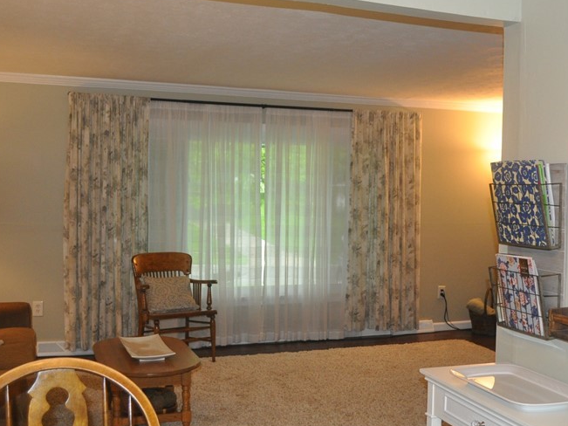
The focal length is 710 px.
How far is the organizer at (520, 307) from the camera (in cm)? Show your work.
Opposite edges: (543, 273), (543, 339)
Real span: about 24.7 cm
Span in pixels = 339 - 273 = 66 px
Depth = focal length * real span / span in pixels = 710 * 24.7 / 66 = 265.7 cm
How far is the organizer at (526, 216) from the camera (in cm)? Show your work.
Opposite edges: (493, 215), (562, 215)
Real span: about 25.9 cm
Span in pixels = 562 - 493 = 69 px
Depth = focal length * real span / span in pixels = 710 * 25.9 / 69 = 266.5 cm
